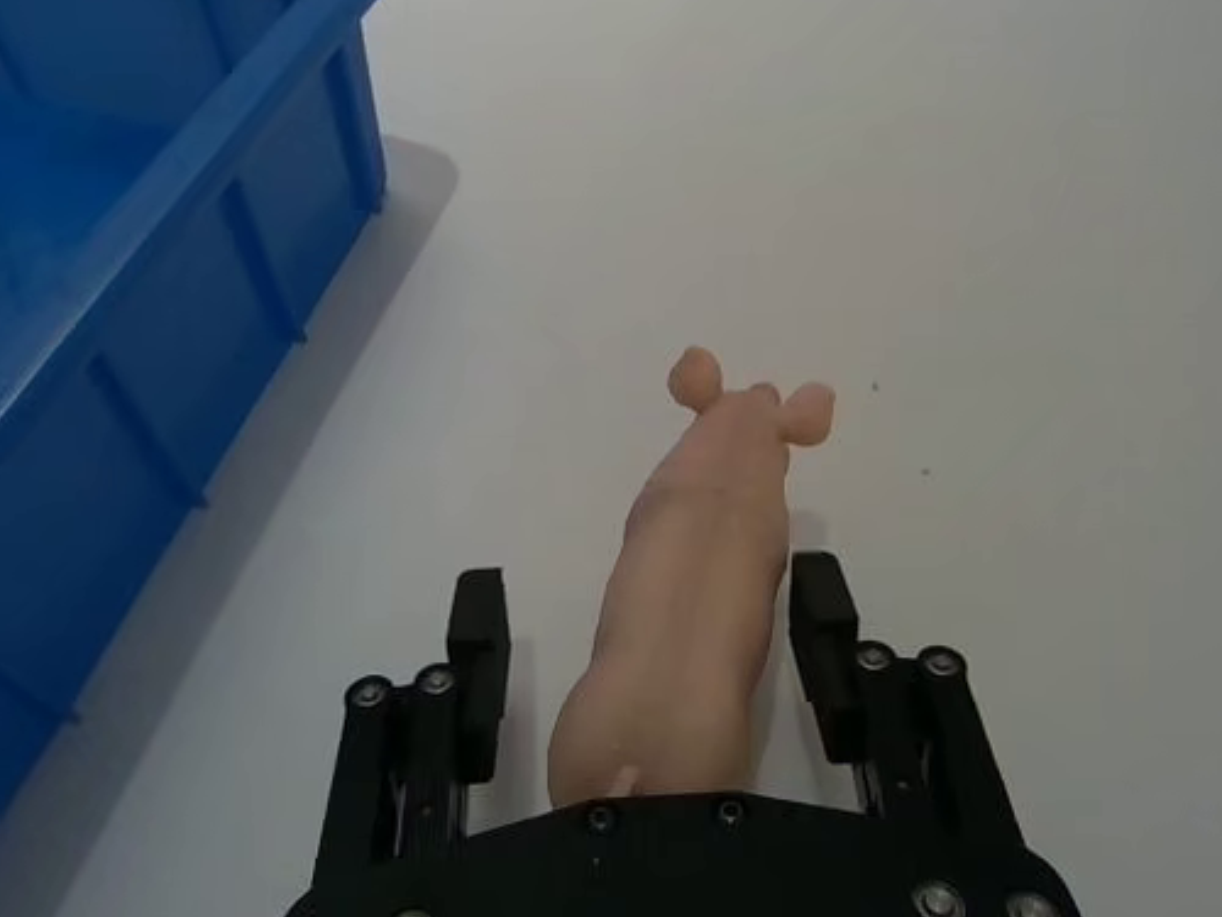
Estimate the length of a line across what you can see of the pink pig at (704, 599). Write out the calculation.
True size ≈ 2.6 cm
Edges: (613, 572), (772, 620)
Size in the image = sqrt((772 - 613)^2 + (620 - 572)^2) = 166 px
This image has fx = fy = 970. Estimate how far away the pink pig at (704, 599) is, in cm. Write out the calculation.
Distance from the camera = focal length * true size / size in the image = 970 * 2.6 / 166 = 15.2 cm
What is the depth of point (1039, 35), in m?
0.33
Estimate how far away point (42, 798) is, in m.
0.17
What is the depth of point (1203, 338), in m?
0.25
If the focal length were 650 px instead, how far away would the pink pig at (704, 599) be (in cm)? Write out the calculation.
Distance from the camera = focal length * true size / size in the image = 650 * 2.6 / 166 = 10.2 cm
